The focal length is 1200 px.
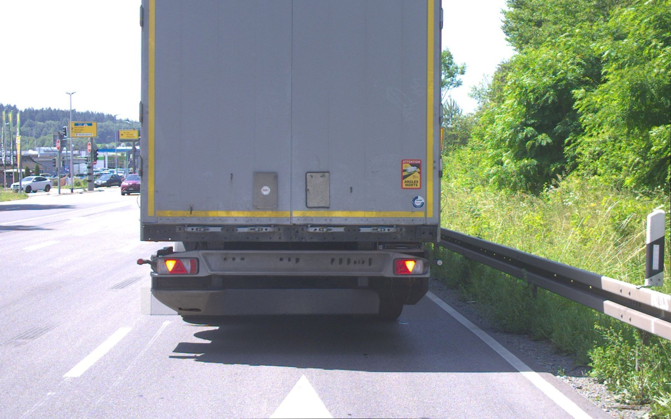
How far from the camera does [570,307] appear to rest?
12.5m

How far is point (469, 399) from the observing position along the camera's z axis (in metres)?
8.51

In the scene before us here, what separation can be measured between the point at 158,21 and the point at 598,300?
14.3 feet

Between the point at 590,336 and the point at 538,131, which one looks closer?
the point at 590,336

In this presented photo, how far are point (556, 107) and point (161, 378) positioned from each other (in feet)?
75.6

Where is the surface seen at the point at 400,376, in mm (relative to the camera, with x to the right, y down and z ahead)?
(546, 1378, 9699)

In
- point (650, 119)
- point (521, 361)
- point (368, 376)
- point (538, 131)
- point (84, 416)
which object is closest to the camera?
point (84, 416)

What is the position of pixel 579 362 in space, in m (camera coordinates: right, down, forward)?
(2.14, 1.35, 10.38)

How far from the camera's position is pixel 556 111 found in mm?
30917

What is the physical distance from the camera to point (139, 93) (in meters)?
9.91

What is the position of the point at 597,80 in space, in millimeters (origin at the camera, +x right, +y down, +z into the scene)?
(6805, -3212, 30877)

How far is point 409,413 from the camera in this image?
7.89 metres

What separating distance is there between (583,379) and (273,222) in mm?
2842

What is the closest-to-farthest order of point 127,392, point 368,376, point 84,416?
1. point 84,416
2. point 127,392
3. point 368,376

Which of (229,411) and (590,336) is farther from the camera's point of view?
(590,336)

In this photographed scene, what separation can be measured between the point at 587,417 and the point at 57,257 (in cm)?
1592

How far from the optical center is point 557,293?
11.6 m

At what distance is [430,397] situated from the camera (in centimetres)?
860

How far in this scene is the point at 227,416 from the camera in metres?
7.81

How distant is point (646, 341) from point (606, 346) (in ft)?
4.28

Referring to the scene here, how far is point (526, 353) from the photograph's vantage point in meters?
11.0

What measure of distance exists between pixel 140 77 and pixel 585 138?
21.4 m

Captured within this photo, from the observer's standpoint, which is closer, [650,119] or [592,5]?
[650,119]
